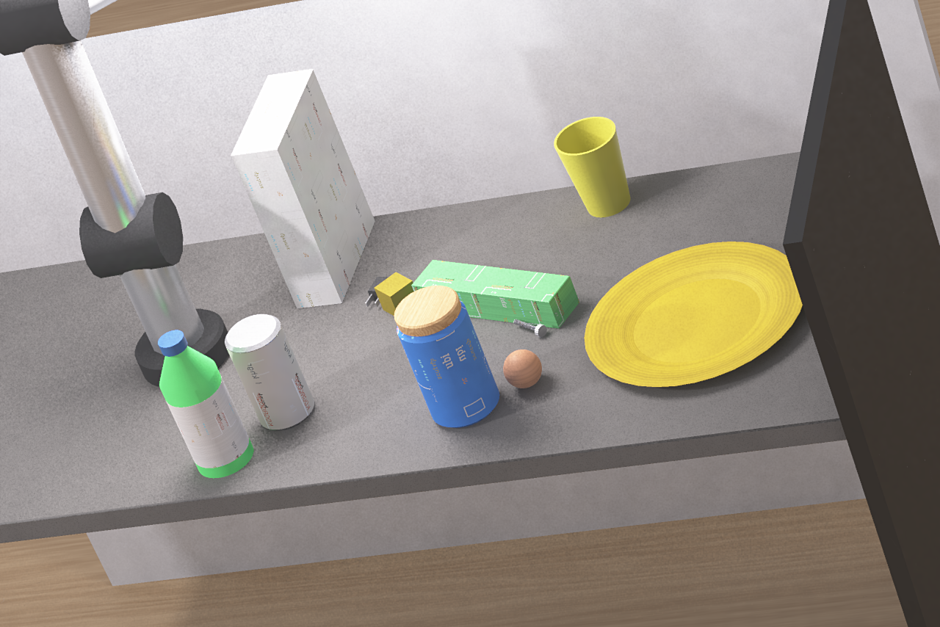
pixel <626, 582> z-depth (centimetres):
468
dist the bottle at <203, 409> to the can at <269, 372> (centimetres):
9
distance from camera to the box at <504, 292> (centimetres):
394
